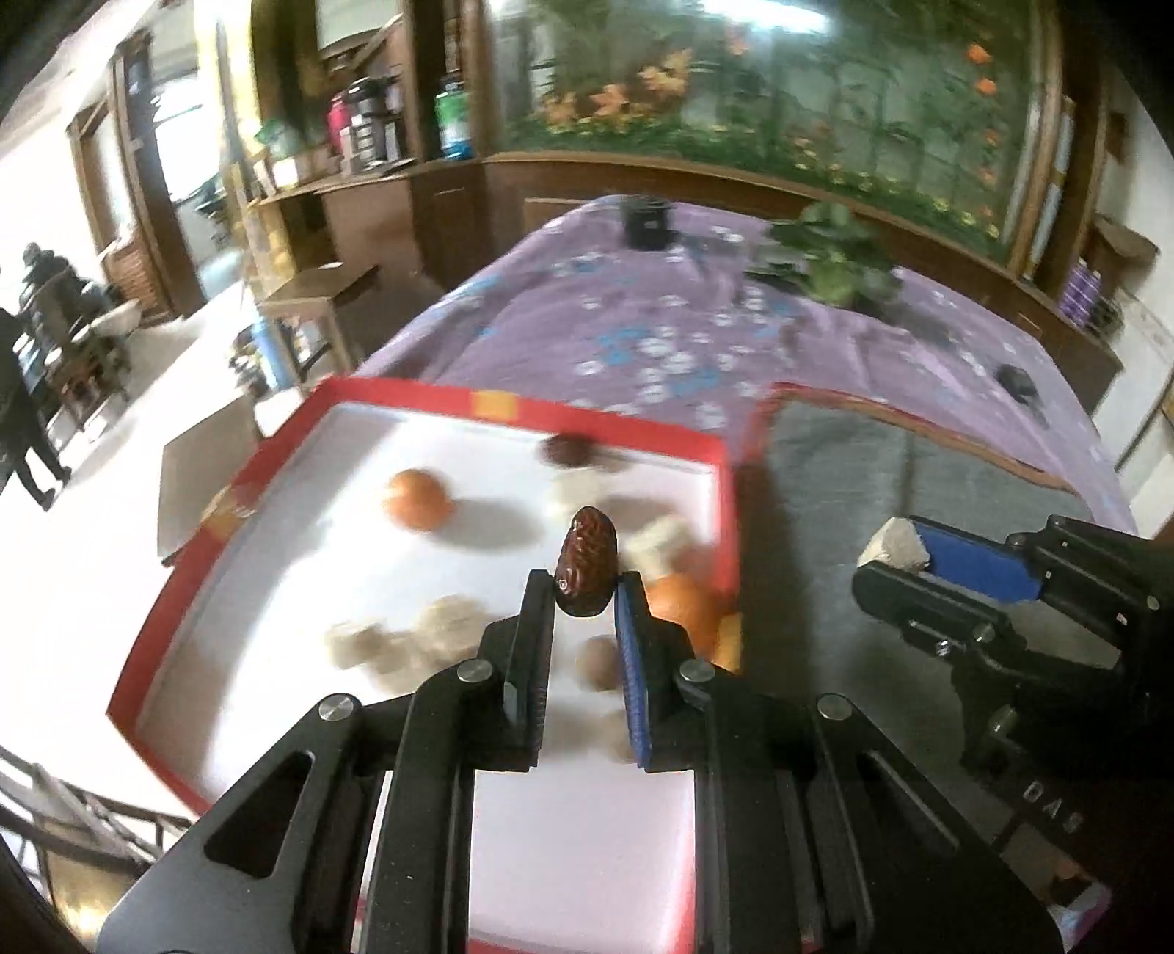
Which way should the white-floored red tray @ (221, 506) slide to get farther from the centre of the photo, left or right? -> left
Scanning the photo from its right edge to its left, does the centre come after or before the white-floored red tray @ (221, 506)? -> before
